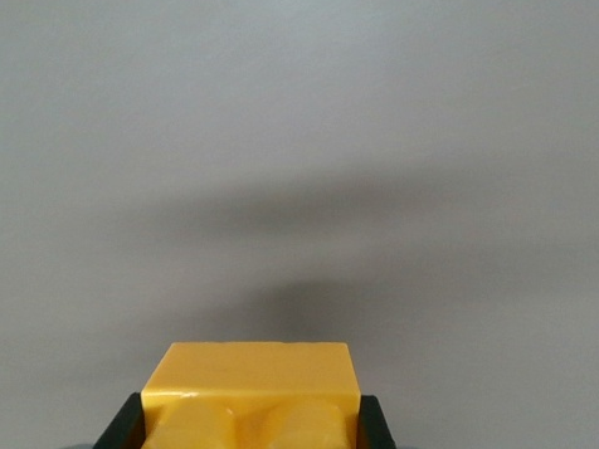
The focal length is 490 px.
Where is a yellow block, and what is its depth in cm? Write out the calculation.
Pixel: (259, 415)
Opposite edges: (147, 431), (355, 431)
Size in pixels = 355 − 147 = 208 px
Real size ≈ 5.6 cm
Depth = focal length × real size / size in pixels = 490 × 5.6 / 208 = 13.2 cm
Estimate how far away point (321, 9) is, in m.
0.259
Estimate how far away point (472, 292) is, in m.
0.299
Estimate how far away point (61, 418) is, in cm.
33.0
